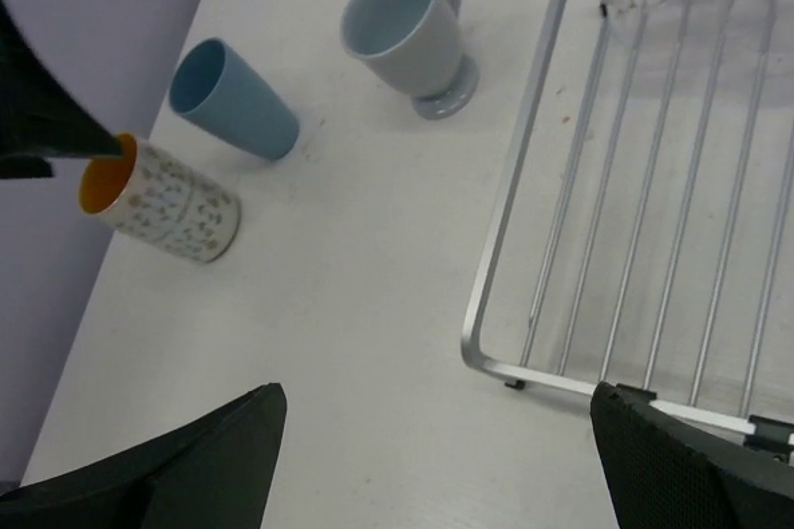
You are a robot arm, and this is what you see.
- the light blue tumbler offset left or right of the jaws: 7.4 inches to the left
- the mug near (x=143, y=194) side relative to gripper (left/right): left
- TCP approach offset of the light blue tumbler: 14.1 inches
